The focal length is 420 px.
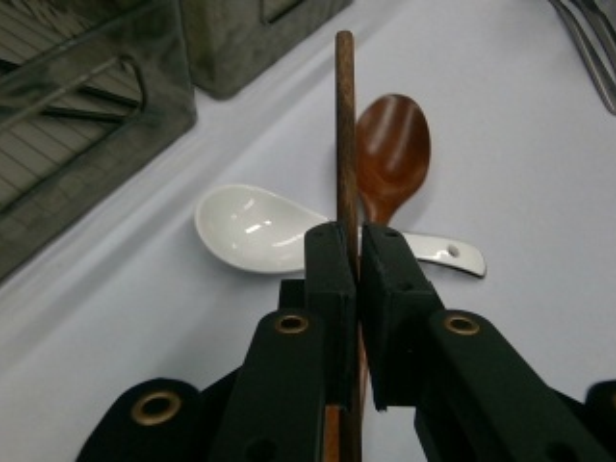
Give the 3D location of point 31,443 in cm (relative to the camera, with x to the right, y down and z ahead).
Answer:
(-9.8, 7.5, 14.8)

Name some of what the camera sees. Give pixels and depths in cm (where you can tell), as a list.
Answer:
- white spoon [253, 228]: 18.5 cm
- brown chopstick [345, 124]

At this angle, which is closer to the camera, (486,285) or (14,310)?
(14,310)

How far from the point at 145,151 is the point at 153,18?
0.209ft

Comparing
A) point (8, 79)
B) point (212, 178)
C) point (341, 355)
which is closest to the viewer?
point (341, 355)

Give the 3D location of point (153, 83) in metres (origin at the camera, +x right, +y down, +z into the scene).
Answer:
(-0.069, -0.065, 0.185)

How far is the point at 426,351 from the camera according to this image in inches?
2.76

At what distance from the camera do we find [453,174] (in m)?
0.230

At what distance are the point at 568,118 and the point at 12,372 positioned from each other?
0.325 metres

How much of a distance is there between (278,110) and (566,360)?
0.633ft

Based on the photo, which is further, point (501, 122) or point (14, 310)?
point (501, 122)

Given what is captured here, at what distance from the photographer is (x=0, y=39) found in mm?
247

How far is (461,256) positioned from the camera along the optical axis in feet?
0.628

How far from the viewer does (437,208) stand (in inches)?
8.55

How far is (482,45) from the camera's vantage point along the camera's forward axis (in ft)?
0.970

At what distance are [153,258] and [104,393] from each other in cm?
5.8

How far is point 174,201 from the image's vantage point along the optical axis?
205mm

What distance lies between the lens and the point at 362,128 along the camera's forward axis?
0.689ft
